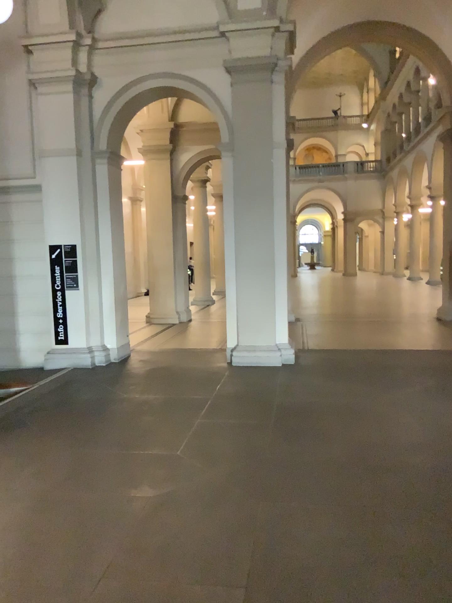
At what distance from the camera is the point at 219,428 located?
450 cm

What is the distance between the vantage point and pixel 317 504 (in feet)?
10.2

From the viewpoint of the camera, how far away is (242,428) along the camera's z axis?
4.48 meters

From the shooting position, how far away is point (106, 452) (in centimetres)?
402

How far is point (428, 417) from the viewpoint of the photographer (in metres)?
4.61

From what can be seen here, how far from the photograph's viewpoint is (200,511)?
10.0 feet

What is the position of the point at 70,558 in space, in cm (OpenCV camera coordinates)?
(-81, 138, 261)

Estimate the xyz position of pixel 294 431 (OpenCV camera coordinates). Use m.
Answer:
(0.61, 1.20, 4.38)

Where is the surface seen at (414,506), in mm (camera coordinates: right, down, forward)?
(1160, 1296, 3051)

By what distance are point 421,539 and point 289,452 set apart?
1333 millimetres

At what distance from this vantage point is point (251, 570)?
2486mm

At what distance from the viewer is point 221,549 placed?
2662 millimetres

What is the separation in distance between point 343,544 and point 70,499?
174cm

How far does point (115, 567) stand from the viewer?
8.31 feet
